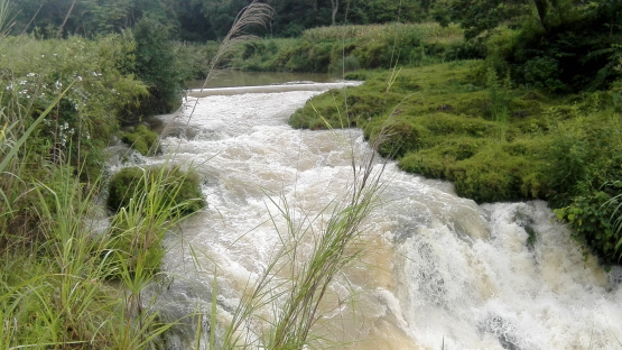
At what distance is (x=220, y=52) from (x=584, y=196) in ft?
16.5

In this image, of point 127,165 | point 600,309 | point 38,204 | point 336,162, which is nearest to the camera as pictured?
point 38,204

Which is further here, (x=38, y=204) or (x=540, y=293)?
(x=540, y=293)

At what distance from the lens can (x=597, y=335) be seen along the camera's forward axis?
5.05 m

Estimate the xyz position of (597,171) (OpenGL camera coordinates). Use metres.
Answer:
(3.29, 0.04, -5.76)

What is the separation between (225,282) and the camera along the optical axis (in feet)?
16.5

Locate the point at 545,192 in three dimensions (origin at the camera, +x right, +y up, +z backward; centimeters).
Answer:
(314, -23, -676)

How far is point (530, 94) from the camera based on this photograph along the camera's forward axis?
33.1 feet

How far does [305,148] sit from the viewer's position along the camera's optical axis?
9.28 metres

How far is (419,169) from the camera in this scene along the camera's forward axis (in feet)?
25.9

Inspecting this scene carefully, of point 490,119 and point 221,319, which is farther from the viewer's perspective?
point 490,119

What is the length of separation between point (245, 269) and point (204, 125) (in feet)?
19.7

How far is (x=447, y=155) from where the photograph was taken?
26.5 ft

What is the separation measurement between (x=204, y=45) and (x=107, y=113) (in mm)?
7821

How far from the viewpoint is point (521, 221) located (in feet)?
21.2

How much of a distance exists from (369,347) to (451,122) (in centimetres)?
597

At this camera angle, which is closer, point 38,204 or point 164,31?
point 38,204

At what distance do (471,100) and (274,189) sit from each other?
516 cm

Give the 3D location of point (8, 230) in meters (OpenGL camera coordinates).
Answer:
(-1.76, -0.32, -3.02)

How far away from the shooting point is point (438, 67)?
15275mm

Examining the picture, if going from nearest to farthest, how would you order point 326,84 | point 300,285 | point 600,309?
1. point 300,285
2. point 600,309
3. point 326,84

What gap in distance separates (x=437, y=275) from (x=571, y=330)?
1437 millimetres

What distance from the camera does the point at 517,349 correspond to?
199 inches
